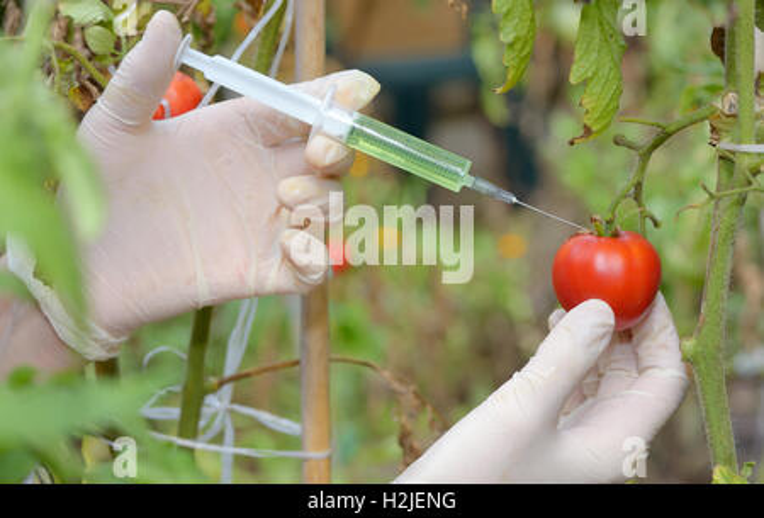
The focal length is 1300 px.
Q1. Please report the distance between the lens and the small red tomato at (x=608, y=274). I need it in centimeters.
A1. 48 cm.

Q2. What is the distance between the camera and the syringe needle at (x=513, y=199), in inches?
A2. 20 in.

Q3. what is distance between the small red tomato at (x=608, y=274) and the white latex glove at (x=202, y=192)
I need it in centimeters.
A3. 18 cm.

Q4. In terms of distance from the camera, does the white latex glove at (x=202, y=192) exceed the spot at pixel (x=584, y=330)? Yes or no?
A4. Yes.

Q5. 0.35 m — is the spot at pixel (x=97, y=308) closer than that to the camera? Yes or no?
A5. No.

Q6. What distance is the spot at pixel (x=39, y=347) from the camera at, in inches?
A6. 23 in.

